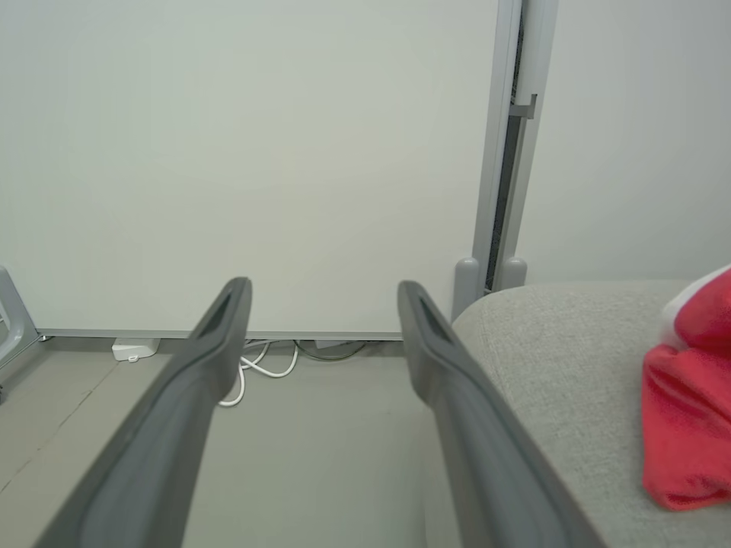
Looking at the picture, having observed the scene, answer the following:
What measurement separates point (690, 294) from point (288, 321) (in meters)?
0.637

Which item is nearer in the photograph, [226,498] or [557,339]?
[557,339]

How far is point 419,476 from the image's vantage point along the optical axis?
0.568 m

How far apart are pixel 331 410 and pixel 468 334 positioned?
1.335 ft

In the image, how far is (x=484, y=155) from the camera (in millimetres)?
596

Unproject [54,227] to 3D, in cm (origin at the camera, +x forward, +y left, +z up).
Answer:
(65.2, 60.3, 9.0)

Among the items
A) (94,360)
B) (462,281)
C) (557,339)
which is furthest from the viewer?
(94,360)

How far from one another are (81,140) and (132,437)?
28.68 inches

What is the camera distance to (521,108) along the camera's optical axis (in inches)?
22.22

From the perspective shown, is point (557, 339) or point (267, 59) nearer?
point (557, 339)

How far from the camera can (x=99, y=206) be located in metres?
0.632

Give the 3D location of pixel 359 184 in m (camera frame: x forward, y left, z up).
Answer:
(0.616, 0.012, 0.148)

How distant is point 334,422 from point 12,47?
2.678 feet

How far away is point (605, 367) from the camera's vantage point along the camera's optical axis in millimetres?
264

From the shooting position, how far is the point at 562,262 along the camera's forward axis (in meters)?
0.681

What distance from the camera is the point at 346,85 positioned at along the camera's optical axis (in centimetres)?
54.5

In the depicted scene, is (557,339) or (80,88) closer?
(557,339)

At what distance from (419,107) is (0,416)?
3.163 ft

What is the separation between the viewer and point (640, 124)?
56.9cm

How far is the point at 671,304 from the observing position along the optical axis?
22.3 cm

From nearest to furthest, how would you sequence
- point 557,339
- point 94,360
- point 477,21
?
point 557,339 → point 477,21 → point 94,360

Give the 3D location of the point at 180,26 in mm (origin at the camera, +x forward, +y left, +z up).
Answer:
(503, 267, 361)

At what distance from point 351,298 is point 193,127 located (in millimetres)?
406
